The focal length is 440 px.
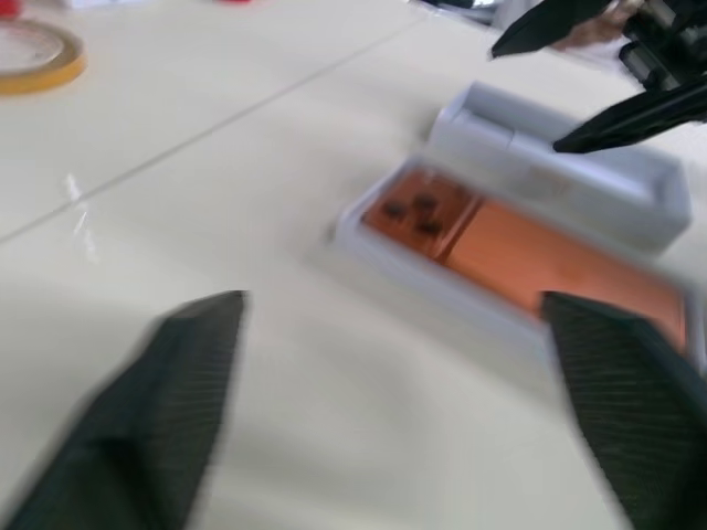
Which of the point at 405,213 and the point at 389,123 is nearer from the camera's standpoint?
the point at 405,213

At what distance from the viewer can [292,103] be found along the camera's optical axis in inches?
12.61

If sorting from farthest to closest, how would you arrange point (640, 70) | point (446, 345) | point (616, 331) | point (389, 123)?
point (389, 123) > point (640, 70) > point (446, 345) > point (616, 331)

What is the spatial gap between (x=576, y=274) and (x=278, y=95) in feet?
0.788

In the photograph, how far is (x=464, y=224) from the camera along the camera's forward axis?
22.0 cm

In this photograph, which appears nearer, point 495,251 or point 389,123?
point 495,251

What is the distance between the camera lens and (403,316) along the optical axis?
195mm

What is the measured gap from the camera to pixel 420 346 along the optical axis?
0.184 meters

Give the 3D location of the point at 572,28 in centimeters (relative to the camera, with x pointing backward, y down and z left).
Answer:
(-24.0, -13.3, -12.3)

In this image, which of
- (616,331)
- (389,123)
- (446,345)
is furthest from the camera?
(389,123)

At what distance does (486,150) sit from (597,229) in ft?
0.294

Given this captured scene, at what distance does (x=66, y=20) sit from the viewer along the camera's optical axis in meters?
0.354

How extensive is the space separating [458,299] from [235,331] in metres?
0.128

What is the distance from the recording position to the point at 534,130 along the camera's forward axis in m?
0.359

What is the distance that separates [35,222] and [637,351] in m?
0.227

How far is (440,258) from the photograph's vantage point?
199mm

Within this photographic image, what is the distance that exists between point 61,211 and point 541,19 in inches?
10.60

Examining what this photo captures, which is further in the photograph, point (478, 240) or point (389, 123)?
point (389, 123)

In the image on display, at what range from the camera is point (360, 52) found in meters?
0.430

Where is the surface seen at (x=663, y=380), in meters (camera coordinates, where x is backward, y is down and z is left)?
(-0.063, 0.017, -0.045)

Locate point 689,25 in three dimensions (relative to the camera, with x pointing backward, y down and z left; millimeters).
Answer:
(-223, -125, -174)

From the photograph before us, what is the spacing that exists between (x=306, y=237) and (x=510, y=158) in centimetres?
16.3

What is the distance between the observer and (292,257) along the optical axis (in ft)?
0.679
